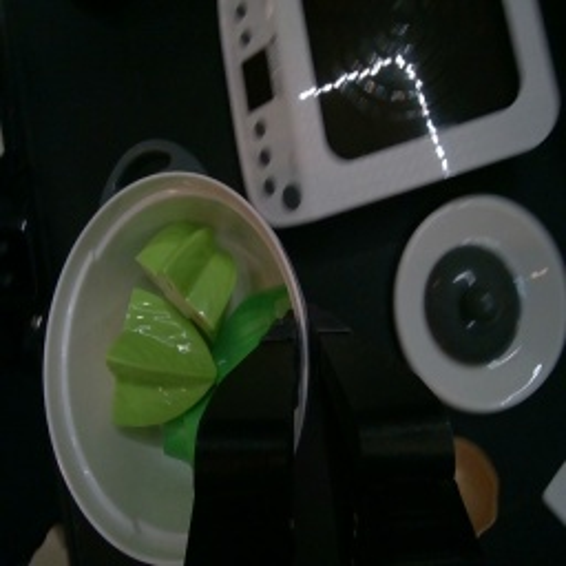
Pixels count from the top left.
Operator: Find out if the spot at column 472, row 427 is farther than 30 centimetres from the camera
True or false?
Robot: false
